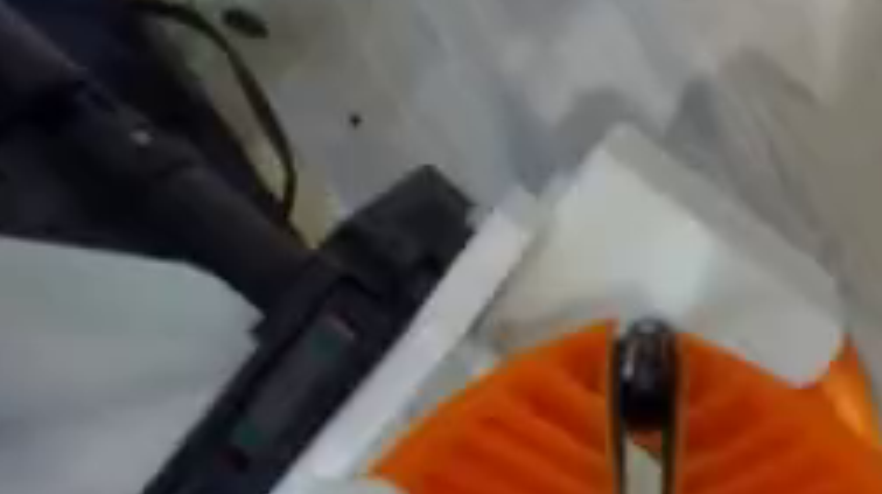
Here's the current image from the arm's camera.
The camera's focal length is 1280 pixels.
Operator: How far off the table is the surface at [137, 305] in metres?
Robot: 0.205 metres.
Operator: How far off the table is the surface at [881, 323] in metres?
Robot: 0.000 metres.
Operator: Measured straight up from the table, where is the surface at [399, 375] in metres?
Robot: 0.185 metres.
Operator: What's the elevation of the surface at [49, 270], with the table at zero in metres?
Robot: 0.216 metres.
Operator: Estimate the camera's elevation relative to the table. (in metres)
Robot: 0.375 metres.
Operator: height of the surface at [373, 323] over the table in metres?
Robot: 0.186 metres.
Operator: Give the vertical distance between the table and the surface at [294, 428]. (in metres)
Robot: 0.190 metres.
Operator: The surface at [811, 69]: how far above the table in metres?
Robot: 0.000 metres.
